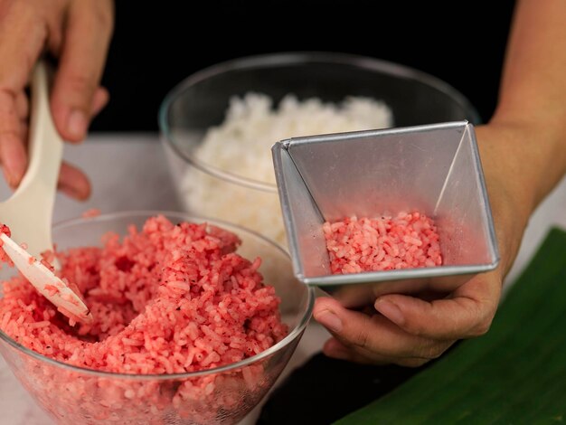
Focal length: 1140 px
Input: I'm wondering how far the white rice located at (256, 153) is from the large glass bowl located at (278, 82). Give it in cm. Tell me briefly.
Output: Best guess: 8.5 cm.
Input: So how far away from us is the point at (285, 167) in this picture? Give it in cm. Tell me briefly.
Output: Looks like 46.6 cm.
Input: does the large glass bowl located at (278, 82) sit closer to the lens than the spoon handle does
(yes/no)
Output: no
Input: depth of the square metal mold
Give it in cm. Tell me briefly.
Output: The camera is 49.3 cm from the square metal mold.
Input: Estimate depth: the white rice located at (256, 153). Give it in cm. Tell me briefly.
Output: Looks like 62.6 cm.
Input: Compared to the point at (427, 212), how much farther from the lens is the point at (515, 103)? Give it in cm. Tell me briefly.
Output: Close to 7.8 cm.
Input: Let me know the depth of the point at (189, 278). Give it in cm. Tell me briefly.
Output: Depth: 47.3 cm.
